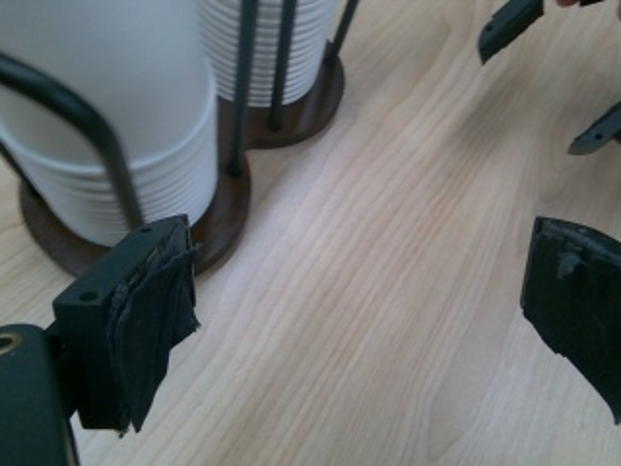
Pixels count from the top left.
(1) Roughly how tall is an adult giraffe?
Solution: About 4.5 to 5.5 metres
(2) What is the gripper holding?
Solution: Nothing
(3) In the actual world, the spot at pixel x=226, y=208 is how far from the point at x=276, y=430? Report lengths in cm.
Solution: 10.5 cm
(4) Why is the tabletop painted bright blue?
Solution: The tabletop isn't blue; it has a light wood-grain look.
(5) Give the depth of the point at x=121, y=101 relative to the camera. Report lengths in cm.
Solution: 11.9 cm
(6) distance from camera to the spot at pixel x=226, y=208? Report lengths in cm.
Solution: 21.0 cm
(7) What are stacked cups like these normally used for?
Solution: Holding drinks
